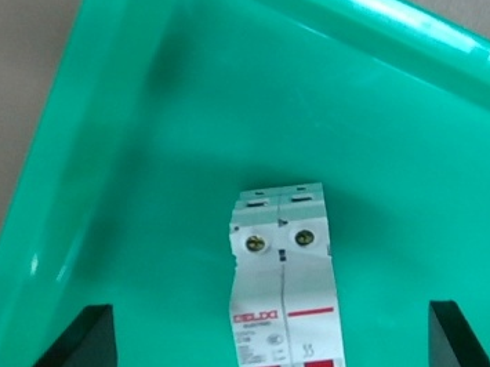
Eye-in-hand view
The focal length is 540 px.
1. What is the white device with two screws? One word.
Breaker
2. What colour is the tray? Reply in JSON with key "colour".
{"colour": "green"}
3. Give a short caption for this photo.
Circuit breaker in a green tray
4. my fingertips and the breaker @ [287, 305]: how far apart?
0.9 cm.
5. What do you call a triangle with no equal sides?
A scalene triangle
